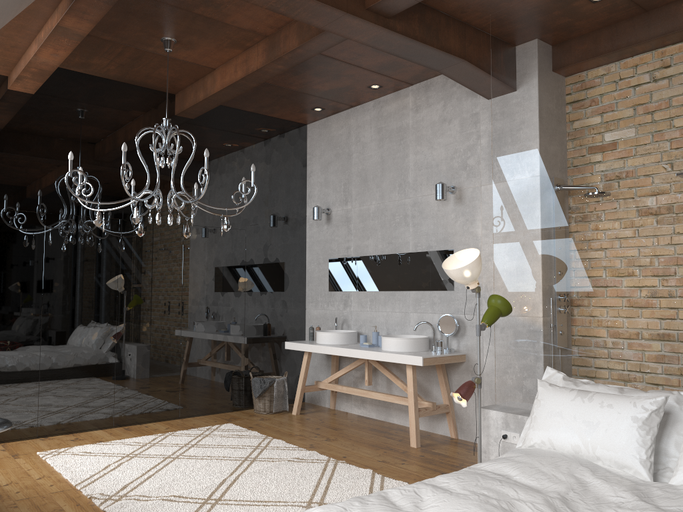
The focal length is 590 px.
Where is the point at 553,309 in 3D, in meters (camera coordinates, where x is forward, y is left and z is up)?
(3.91, -1.40, -0.35)

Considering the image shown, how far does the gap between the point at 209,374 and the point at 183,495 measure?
2639mm

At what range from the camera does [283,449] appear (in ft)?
15.8

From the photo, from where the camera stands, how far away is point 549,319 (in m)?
3.93

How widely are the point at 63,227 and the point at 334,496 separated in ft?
11.5

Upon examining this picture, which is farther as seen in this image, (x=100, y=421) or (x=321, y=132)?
(x=321, y=132)

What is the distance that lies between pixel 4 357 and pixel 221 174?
9.02 feet

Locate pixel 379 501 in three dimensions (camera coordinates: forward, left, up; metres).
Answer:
(2.49, -0.16, -1.03)

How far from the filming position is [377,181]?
6.24 metres

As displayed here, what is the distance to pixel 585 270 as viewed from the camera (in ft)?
12.3

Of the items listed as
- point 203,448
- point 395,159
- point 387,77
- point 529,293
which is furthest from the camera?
point 395,159

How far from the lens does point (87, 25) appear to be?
396 cm

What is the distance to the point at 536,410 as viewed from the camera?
11.0 ft

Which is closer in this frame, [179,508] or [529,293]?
[179,508]

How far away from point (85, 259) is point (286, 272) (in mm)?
2269

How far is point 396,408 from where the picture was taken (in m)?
5.87

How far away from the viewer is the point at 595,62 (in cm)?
376

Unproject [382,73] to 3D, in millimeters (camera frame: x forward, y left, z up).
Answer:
(5594, -388, 1725)

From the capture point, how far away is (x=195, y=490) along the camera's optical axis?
3.77 meters

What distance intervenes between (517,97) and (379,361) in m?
3.02

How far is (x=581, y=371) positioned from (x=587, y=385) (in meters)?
0.36

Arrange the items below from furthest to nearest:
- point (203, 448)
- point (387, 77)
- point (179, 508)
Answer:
point (387, 77)
point (203, 448)
point (179, 508)
